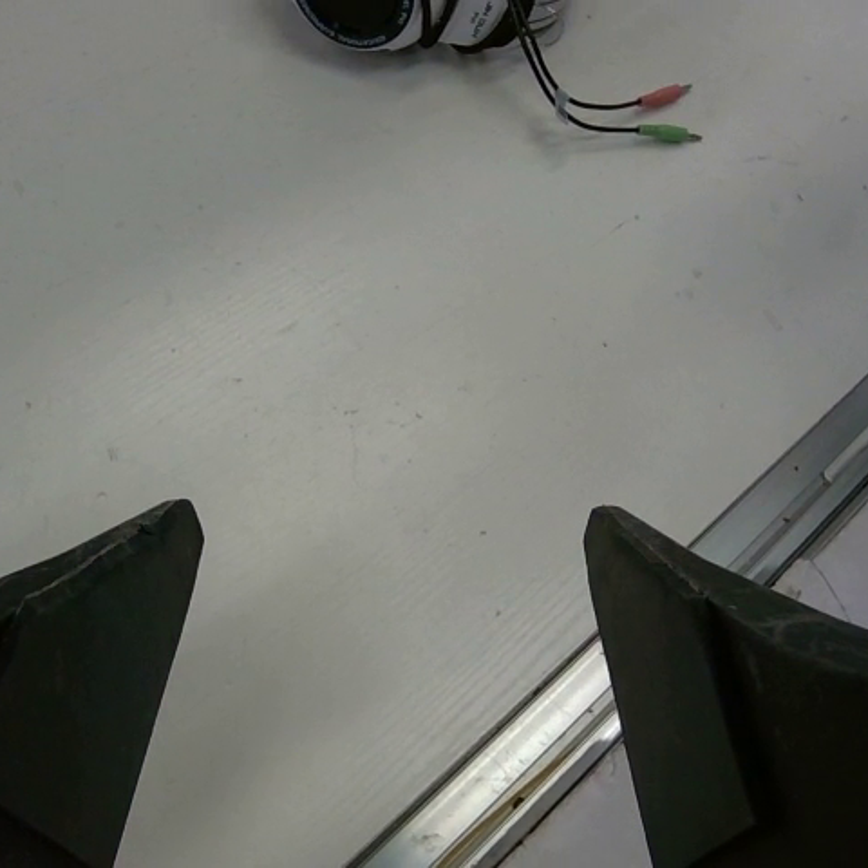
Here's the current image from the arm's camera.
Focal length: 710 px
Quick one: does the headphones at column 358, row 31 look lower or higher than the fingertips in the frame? The headphones at column 358, row 31 is higher in the frame.
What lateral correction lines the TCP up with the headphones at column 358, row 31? Close to 0.028 m to the left.
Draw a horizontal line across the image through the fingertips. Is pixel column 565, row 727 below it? Yes.
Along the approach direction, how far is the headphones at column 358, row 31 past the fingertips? 0.337 m forward.
